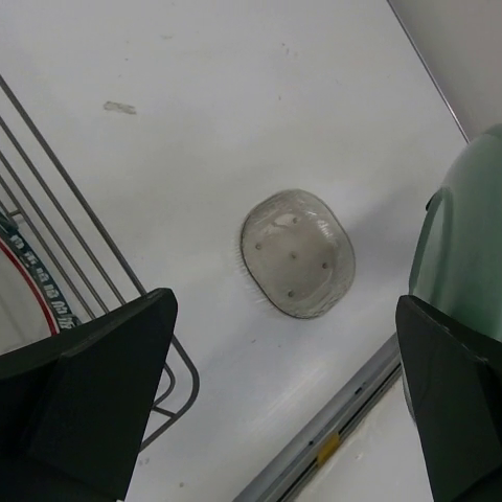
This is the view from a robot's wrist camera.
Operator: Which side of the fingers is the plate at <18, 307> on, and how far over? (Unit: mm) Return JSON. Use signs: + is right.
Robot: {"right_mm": -215}
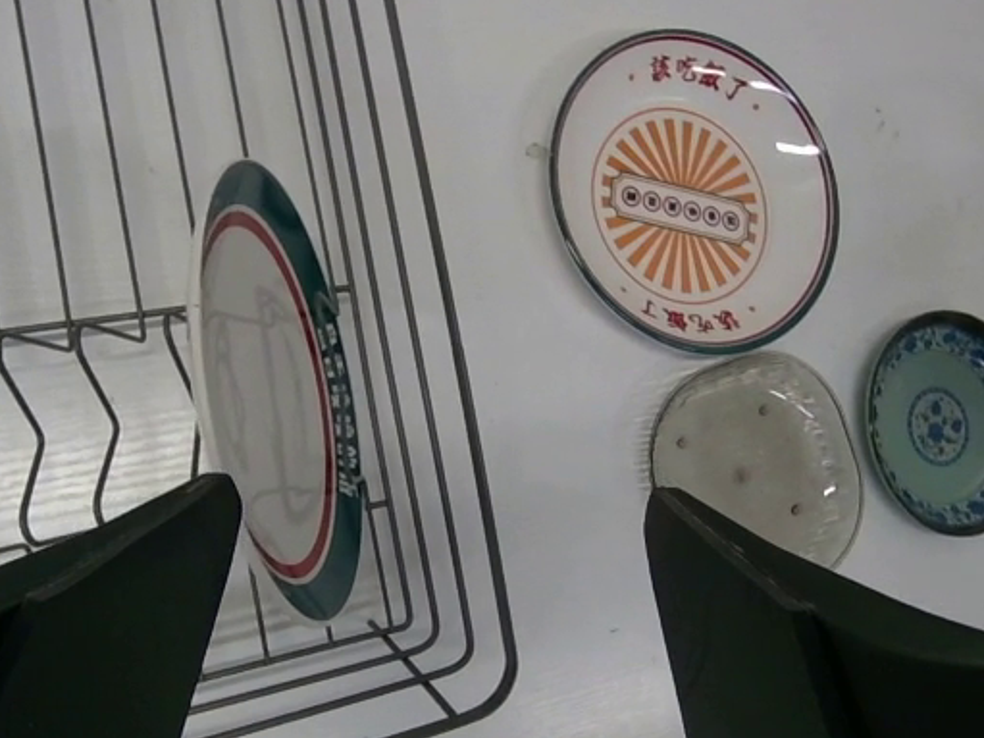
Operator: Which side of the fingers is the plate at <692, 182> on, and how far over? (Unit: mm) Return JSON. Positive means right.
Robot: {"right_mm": 142}
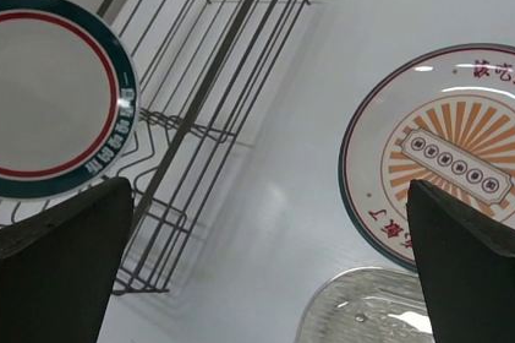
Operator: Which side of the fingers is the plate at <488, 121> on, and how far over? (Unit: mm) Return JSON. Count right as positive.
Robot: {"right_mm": 170}
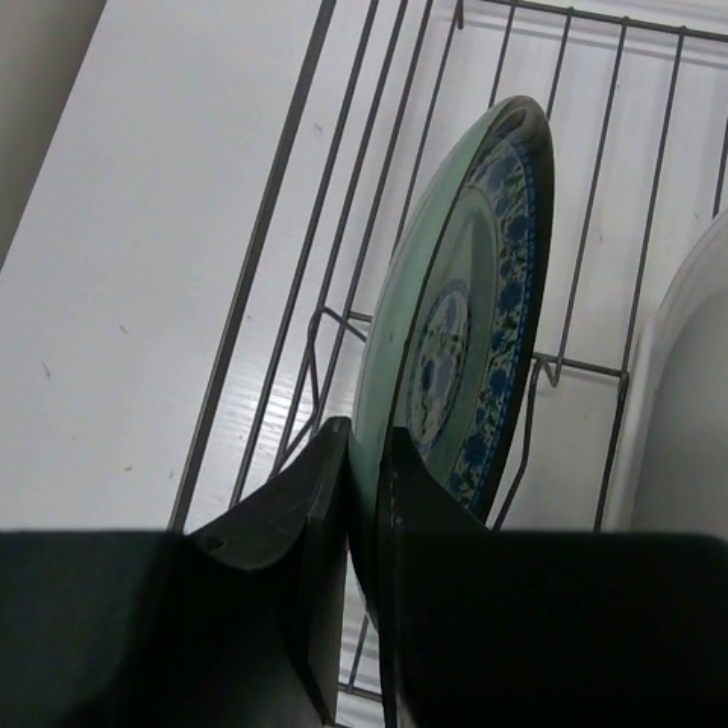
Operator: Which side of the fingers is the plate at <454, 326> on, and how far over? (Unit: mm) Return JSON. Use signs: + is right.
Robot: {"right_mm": 25}
